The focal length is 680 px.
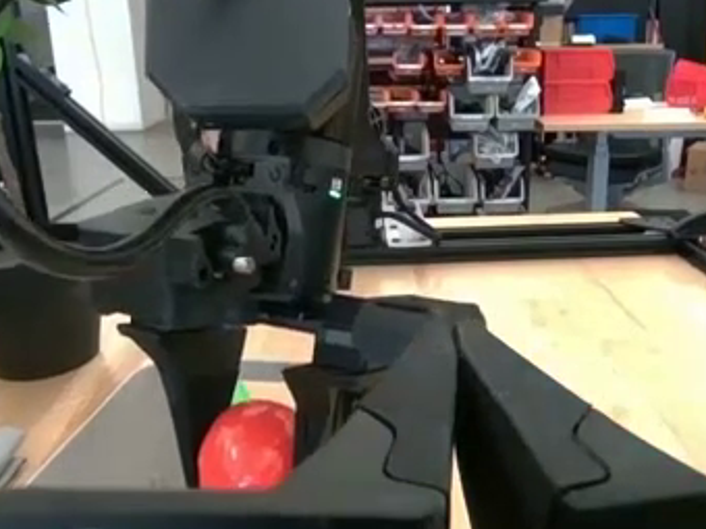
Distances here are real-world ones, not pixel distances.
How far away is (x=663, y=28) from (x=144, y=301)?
367.7 centimetres

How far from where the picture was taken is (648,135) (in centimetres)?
184.6

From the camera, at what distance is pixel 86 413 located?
1.463 feet

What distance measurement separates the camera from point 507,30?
5.558 ft

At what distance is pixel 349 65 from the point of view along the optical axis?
0.194m

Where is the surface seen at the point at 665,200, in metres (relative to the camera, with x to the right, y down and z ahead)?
(1.219, -0.251, 2.566)

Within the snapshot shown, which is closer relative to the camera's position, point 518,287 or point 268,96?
point 268,96

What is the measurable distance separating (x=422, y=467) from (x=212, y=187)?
0.178 metres

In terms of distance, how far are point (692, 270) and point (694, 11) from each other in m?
3.236

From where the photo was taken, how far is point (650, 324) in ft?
1.707

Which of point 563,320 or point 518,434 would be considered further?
point 563,320

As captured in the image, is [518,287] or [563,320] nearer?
[563,320]

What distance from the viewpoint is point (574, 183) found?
2.378 metres

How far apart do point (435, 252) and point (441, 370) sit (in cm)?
59.3

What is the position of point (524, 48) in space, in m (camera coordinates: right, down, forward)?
(0.467, -0.588, 1.795)

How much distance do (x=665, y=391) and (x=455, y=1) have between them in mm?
1475

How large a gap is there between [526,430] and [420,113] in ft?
5.965

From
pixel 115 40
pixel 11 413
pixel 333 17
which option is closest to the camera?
pixel 333 17

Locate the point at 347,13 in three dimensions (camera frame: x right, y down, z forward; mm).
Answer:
(-1, -71, 189)

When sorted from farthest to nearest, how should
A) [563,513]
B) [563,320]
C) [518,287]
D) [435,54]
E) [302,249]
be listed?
[435,54], [518,287], [563,320], [302,249], [563,513]

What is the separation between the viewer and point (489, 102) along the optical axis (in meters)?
1.792

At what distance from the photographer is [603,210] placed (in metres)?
2.099

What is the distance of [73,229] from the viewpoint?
0.541 m
